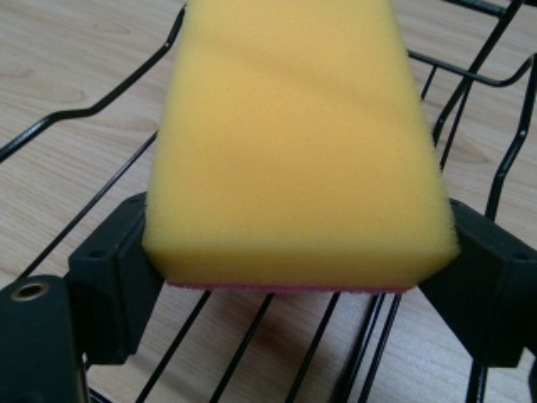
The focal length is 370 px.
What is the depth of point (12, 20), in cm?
24.4
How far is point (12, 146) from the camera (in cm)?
11.1
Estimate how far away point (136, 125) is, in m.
0.196
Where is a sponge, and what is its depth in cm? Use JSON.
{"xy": [299, 205], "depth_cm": 7.7}
